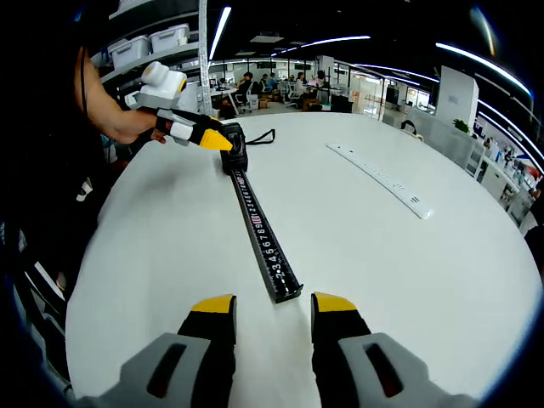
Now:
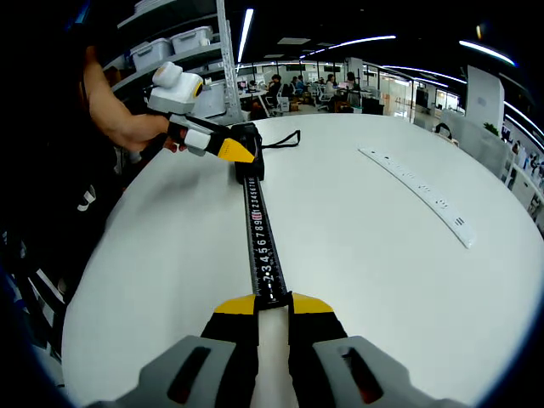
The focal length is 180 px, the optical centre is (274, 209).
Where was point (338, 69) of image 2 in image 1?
[309, 67]
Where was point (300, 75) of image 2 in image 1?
[271, 72]
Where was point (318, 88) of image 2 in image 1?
[287, 86]
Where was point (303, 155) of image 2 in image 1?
[279, 151]
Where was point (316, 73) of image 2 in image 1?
[286, 71]
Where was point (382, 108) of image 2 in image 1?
[350, 105]
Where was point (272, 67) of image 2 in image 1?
[243, 65]
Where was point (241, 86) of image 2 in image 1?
[211, 83]
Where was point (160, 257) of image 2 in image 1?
[165, 238]
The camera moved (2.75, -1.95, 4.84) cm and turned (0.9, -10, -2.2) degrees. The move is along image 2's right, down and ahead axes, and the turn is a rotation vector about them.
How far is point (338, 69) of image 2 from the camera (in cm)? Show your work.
In image 1: (309, 67)
Lens distortion: too large to triangulate
Depth by eye: about 454.1 cm
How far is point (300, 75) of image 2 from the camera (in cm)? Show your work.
In image 1: (271, 72)
Lens distortion: too large to triangulate
Depth by eye: about 483.7 cm
